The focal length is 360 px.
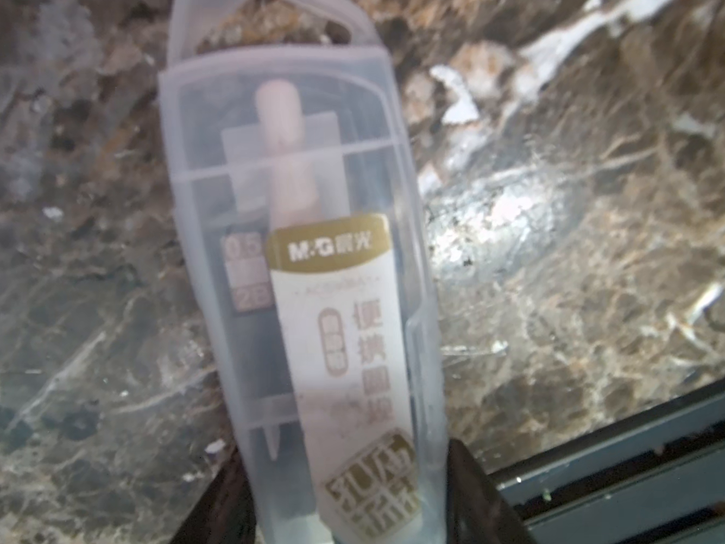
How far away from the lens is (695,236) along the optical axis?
0.094 metres

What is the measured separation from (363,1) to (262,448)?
0.086 meters

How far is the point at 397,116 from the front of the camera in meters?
0.073

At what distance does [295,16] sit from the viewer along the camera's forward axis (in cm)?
6.8

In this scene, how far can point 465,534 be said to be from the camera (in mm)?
83

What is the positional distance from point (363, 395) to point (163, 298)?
50mm

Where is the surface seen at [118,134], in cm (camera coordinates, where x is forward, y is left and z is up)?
(7.0, 5.0, 2.6)

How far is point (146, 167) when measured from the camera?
73 mm

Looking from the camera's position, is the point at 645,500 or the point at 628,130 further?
the point at 645,500

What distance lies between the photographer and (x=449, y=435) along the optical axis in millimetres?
104

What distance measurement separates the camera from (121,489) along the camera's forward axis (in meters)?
0.097

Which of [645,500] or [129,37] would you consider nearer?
[129,37]

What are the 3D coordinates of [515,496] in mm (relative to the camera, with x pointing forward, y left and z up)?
(113, -45, -61)

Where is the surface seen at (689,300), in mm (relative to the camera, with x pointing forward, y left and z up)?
(99, -85, -7)

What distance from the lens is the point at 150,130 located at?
71 millimetres

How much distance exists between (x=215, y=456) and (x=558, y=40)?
0.401 ft

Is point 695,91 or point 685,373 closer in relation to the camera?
point 695,91

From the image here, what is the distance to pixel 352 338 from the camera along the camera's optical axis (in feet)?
0.225

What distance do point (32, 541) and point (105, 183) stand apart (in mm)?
96

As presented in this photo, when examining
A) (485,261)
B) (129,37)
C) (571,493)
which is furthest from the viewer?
(571,493)

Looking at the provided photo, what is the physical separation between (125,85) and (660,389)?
0.492 ft

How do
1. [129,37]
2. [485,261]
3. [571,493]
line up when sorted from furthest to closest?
[571,493] > [485,261] > [129,37]
